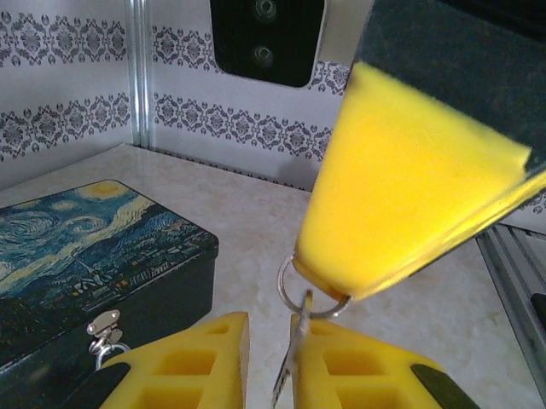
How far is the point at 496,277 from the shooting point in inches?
18.17

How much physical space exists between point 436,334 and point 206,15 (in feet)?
2.112

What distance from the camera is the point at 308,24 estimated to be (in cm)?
11.9

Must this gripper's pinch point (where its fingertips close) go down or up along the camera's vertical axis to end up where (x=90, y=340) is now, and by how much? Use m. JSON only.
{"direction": "down", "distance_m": 0.054}

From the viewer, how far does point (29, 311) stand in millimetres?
213

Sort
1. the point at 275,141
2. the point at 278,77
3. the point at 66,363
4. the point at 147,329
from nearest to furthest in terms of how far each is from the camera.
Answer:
the point at 278,77, the point at 66,363, the point at 147,329, the point at 275,141

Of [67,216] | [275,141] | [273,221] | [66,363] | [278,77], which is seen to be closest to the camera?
[278,77]

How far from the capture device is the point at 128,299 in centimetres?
23.7

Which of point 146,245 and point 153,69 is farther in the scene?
point 153,69

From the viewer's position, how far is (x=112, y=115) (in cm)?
69.0

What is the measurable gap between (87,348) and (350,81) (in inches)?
9.50

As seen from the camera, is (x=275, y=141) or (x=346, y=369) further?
(x=275, y=141)

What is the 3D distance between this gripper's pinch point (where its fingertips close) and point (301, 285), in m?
0.310

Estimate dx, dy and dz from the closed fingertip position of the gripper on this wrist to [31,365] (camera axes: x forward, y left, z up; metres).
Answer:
(0.097, 0.137, -0.057)

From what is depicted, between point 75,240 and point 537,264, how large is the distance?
61.4 centimetres

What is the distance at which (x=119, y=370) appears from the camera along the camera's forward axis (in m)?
0.061

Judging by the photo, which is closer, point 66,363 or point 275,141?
point 66,363

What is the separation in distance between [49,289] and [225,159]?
0.545 m

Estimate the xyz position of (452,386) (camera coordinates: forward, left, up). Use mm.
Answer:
(57, -32, -31)

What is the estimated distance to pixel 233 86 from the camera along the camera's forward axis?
0.674m

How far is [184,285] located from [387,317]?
0.740 feet

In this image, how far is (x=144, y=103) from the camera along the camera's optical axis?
0.741m

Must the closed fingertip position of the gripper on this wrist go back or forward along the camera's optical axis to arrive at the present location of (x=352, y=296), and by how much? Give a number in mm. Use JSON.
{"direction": "back", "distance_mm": 31}

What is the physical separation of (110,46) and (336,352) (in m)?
0.736

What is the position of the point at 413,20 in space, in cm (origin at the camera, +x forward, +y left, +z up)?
(6.1, -2.7, 3.4)

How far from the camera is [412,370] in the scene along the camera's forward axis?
0.203 ft

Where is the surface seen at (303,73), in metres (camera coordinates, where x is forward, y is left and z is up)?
(0.133, -0.014, 0.053)
